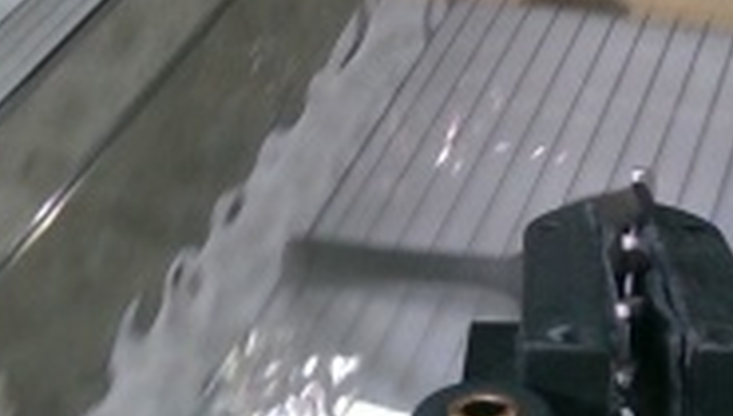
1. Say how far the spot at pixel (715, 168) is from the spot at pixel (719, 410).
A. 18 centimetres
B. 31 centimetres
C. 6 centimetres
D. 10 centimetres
A
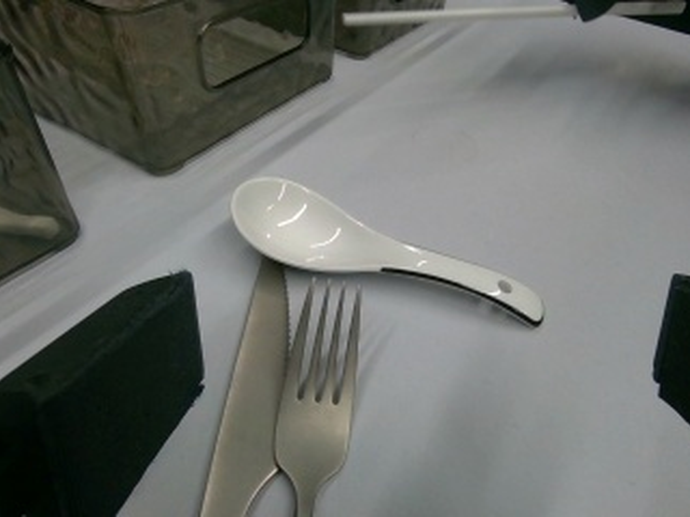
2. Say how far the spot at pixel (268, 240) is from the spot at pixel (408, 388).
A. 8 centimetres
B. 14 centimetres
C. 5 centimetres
A
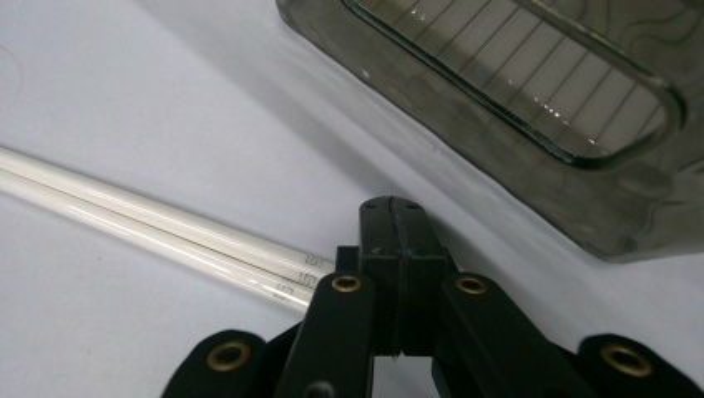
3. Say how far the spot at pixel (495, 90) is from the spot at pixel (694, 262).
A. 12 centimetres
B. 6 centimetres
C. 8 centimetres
C
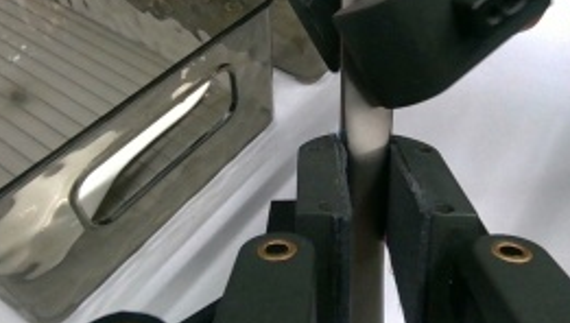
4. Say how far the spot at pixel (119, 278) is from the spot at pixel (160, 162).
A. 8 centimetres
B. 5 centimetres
B
